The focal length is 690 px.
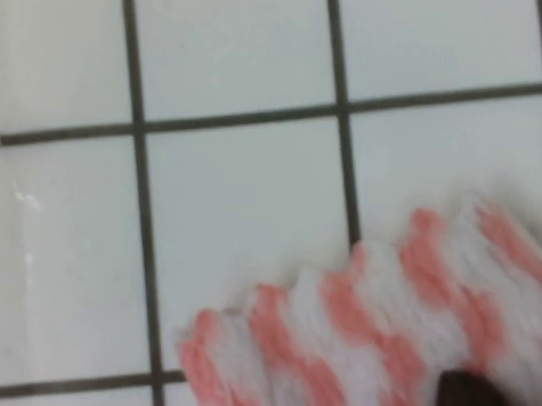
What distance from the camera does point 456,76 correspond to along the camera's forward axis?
0.429 feet

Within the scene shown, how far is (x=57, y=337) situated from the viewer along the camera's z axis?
0.125m

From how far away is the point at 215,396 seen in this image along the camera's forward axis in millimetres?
122

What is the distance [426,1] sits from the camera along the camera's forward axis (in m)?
0.131

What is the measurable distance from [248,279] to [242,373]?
0.017 metres

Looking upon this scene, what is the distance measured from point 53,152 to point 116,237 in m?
0.020

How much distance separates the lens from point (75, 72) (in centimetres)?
13.1

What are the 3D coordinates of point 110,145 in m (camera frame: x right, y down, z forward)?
(-0.030, -0.011, 0.127)

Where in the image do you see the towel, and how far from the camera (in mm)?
(348, 334), 123 mm

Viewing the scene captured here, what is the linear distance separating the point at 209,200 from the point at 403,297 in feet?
0.130

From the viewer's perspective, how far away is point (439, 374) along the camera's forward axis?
0.399 feet

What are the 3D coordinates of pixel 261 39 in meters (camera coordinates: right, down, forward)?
(-0.002, -0.030, 0.129)

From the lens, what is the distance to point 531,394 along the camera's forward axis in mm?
121

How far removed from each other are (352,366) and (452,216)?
0.111 ft

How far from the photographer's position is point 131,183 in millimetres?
127
